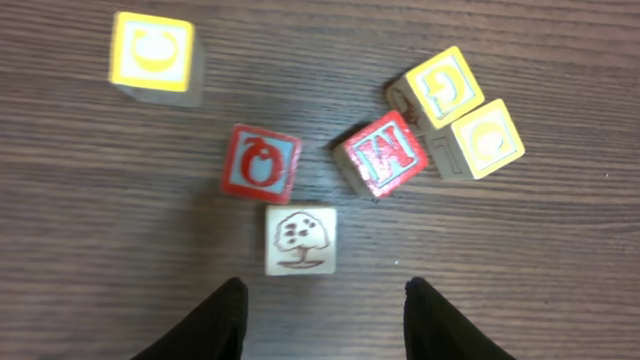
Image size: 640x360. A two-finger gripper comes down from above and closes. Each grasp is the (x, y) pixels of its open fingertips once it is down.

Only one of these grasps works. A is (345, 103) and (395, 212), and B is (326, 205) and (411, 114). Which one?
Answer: A

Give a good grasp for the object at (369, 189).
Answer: [[331, 107], [407, 208]]

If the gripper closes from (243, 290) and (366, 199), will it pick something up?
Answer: No

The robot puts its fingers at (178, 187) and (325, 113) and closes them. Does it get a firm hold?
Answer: Yes

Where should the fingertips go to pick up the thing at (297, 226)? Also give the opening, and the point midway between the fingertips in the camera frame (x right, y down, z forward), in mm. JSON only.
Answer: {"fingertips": [[234, 120], [315, 281]], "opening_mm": 90, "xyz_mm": [-23, 11, 162]}

